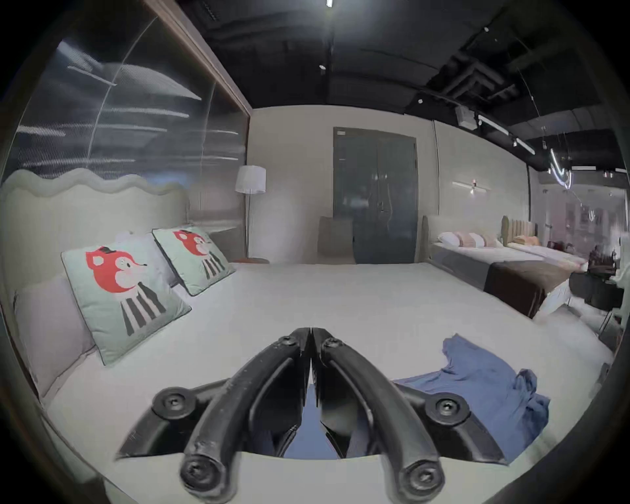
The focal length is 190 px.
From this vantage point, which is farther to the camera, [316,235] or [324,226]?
[316,235]

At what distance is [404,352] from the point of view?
422mm

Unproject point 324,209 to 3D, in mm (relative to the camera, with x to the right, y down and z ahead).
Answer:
(129, -636, 2794)

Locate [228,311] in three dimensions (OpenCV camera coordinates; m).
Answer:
(-0.332, 0.229, 0.643)

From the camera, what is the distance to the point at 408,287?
0.878 metres

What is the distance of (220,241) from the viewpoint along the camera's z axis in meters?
2.013

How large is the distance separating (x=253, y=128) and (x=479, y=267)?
3751 mm

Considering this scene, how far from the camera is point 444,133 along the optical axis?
2471 mm

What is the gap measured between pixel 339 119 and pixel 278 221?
6.402 ft

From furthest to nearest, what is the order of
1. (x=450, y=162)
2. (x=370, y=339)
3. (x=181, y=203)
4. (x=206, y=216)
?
(x=450, y=162)
(x=206, y=216)
(x=181, y=203)
(x=370, y=339)

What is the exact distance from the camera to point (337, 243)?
1.973 meters

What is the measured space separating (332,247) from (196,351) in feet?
5.527

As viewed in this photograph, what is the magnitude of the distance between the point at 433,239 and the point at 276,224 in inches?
98.63

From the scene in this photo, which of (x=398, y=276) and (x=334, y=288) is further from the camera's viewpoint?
(x=398, y=276)

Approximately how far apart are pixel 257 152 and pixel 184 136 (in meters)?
1.595

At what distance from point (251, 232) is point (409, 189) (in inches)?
105.09

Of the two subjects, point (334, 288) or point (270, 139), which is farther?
point (270, 139)

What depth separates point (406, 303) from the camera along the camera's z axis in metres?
0.706

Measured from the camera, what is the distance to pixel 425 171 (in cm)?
265.2

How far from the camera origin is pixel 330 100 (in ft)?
7.740

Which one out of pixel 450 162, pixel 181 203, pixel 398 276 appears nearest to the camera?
pixel 398 276

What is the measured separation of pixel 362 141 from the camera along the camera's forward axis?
2.591 meters

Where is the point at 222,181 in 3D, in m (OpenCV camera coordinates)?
(-1.130, -0.848, 1.994)
